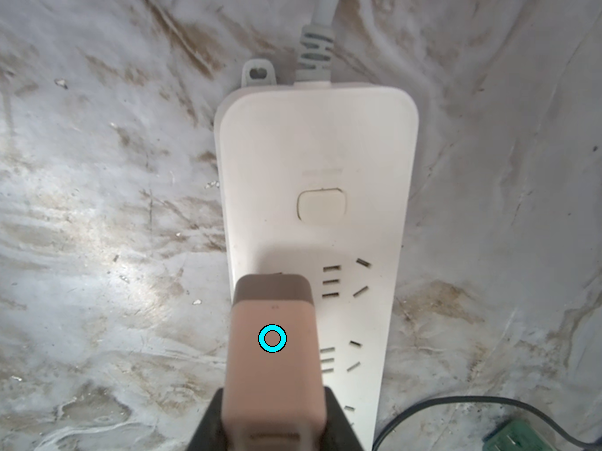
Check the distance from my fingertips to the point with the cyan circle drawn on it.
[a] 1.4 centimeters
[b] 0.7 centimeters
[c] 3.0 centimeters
[c]
